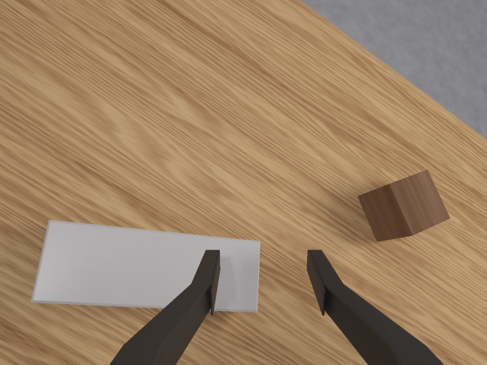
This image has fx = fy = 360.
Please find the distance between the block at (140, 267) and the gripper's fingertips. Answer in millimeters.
71 mm

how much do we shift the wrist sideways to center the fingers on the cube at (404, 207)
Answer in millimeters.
94 mm right

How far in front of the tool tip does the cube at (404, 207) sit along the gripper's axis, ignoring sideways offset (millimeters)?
76 mm

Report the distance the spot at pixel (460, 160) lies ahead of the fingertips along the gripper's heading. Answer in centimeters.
15.9 cm

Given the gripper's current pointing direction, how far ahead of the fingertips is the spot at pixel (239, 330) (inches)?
1.7 in

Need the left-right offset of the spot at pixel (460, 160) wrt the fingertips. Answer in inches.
6.9 in right

